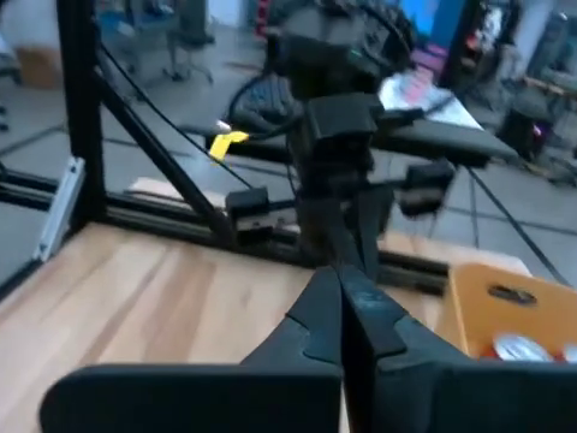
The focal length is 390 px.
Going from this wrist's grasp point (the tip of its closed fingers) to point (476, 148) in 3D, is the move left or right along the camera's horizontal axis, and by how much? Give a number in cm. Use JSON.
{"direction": "right", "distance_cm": 43.5}

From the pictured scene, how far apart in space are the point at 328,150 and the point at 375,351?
0.225 m

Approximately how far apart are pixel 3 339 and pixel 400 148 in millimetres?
817

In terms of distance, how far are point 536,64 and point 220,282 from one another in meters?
5.357

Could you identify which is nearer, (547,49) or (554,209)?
(554,209)

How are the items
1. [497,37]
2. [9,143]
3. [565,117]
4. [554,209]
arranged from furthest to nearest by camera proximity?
[497,37] → [565,117] → [554,209] → [9,143]

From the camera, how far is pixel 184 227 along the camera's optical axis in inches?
24.70

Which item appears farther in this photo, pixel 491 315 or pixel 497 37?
pixel 497 37

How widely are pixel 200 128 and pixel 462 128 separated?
0.668 metres

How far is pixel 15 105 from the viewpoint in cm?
331.9

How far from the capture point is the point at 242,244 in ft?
1.057

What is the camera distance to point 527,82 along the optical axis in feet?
15.085

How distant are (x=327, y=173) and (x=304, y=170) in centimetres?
1.7

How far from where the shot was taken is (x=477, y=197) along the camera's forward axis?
130.54 inches

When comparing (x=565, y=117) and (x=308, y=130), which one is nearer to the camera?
(x=308, y=130)

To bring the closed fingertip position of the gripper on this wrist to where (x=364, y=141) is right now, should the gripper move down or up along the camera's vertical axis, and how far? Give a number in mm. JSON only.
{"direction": "up", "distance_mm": 72}

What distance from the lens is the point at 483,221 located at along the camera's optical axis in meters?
2.942

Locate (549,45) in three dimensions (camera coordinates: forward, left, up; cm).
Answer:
(444.5, -303.0, 198.5)

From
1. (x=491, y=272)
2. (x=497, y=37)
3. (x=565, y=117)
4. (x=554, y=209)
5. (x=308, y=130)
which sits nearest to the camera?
(x=308, y=130)

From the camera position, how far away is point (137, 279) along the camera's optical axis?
53.1cm

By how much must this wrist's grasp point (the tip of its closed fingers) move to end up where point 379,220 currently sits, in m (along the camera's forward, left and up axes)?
(0.173, -0.054, 0.016)

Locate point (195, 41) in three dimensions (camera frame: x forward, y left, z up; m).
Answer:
(4.570, 1.089, 2.049)

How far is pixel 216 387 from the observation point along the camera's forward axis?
35 mm

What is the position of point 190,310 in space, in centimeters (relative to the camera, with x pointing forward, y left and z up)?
(49.8, 12.5, -12.1)

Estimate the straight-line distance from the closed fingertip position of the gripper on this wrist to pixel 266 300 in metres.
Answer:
0.442

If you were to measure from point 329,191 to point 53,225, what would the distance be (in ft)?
1.478

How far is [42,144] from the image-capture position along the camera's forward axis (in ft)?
9.225
